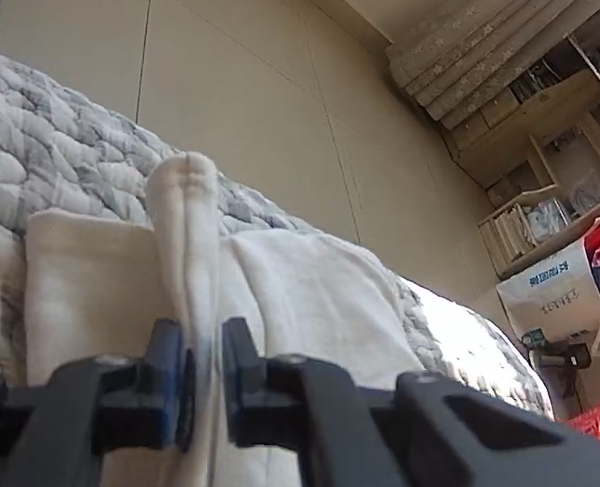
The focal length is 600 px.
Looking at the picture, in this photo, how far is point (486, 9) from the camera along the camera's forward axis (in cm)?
203.7

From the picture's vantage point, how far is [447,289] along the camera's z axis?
1649 millimetres

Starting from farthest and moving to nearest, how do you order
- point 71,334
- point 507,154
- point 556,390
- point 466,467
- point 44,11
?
point 507,154 > point 556,390 > point 44,11 > point 71,334 > point 466,467

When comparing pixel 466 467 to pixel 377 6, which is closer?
pixel 466 467

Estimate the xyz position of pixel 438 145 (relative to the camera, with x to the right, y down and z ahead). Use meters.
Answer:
(0.560, -0.380, 2.355)

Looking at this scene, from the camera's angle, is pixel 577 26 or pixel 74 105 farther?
pixel 577 26

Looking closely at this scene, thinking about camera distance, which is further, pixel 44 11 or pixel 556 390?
pixel 556 390

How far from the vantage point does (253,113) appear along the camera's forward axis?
132.1 cm

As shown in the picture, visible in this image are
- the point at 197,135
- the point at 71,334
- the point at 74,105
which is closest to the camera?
the point at 71,334

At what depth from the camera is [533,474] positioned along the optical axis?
6.9 cm

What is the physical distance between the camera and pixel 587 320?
1.768m

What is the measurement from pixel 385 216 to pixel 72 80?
907 mm

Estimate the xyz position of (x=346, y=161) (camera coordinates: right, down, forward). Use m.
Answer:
(0.123, -0.212, 1.571)

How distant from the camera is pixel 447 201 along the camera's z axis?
6.795ft

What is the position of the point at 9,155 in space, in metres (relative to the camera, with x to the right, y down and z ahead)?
(-0.104, -0.031, 0.198)

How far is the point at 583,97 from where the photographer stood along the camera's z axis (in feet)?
7.397

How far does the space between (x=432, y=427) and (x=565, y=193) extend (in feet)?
7.658

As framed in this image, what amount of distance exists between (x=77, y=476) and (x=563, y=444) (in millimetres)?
64

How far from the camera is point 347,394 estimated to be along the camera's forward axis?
0.303 ft

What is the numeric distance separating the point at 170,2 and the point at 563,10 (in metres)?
1.531

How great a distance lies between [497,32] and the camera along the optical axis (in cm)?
209.4

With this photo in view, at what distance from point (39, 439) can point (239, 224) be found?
0.238 meters

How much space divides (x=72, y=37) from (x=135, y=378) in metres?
1.021
